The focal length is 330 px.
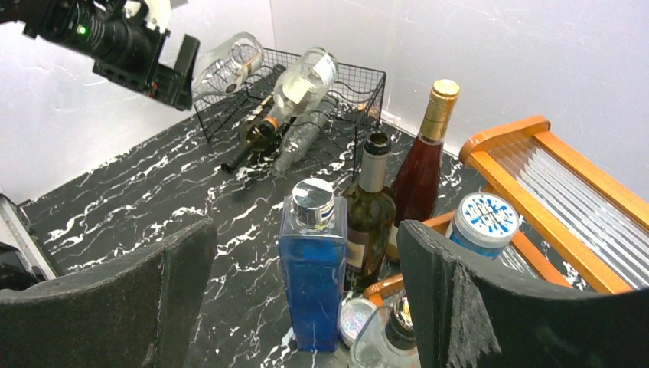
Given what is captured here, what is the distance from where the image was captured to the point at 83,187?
686 millimetres

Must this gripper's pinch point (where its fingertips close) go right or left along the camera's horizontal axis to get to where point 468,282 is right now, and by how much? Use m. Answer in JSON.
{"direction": "right", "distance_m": 0.043}

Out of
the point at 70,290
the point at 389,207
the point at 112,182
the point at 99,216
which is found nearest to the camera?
the point at 70,290

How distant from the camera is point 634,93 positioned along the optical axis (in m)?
0.51

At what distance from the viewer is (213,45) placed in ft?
2.75

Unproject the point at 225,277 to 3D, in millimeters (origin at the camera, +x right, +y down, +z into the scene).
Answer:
(-167, 151, 553)

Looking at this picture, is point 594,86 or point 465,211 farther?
point 594,86

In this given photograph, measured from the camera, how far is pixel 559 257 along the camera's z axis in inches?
22.73

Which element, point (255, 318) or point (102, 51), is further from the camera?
point (255, 318)

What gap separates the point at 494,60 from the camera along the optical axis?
2.012 feet

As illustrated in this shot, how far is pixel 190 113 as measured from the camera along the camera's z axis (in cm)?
84.3

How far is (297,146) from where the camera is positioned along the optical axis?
688mm

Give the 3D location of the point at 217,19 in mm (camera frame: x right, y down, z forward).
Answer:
(-263, -411, 808)

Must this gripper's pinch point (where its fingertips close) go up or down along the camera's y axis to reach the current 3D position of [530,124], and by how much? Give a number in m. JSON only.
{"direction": "up", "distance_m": 0.081}

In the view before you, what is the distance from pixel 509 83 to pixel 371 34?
0.32 metres

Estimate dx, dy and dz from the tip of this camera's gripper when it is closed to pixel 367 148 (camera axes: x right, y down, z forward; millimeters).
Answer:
(52, -58, 194)

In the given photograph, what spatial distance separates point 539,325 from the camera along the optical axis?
0.183ft

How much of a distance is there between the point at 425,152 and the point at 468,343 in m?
0.35

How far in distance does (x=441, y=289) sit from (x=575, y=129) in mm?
651

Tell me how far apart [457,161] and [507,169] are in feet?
1.44

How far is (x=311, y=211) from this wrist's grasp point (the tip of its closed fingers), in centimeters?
11.5

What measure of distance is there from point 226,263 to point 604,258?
0.51 metres

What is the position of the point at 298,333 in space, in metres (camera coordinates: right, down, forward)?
(-0.034, 0.188, 0.426)

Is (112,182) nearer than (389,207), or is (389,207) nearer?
(389,207)

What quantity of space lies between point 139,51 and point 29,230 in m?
0.46

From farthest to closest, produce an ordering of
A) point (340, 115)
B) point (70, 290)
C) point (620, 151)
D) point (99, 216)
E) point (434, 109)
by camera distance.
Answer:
point (340, 115) > point (99, 216) > point (620, 151) > point (434, 109) > point (70, 290)

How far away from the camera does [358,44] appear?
79.3 cm
